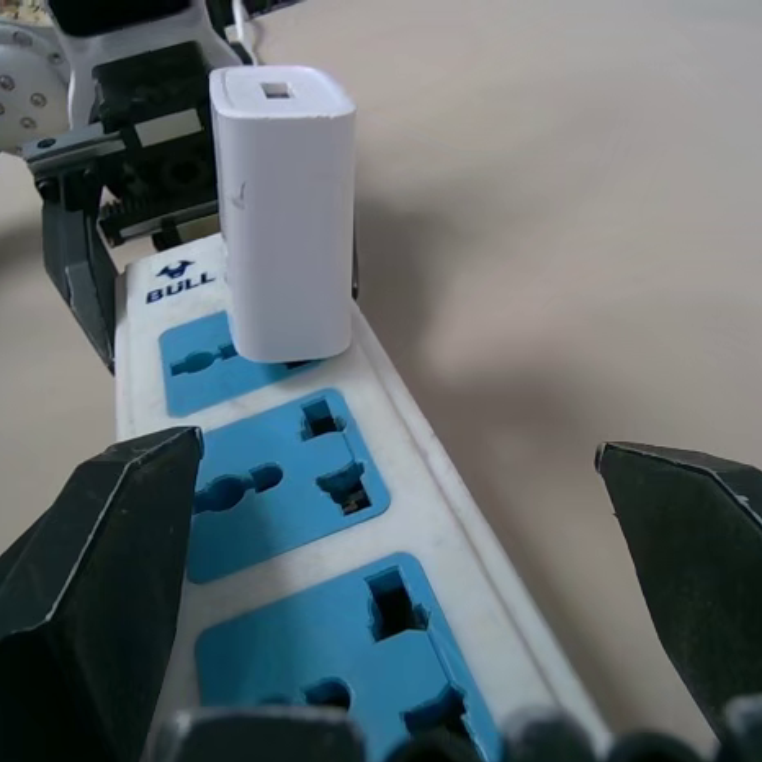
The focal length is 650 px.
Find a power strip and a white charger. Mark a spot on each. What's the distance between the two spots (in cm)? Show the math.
Power strip: pixel (285, 555), depth ≈ 10.3 cm
White charger: pixel (285, 118), depth ≈ 10.3 cm
Offset in the image plane ≈ 7.0 cm
Depth offset = 10.3 - 10.3 = 0.0 cm
Straight-line distance = √(offset in the image plane² + depth offset²) = √(7.0² + 0.0²) = 7.0 cm
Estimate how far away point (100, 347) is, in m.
0.16
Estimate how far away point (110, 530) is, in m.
0.07
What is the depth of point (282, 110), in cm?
10.5
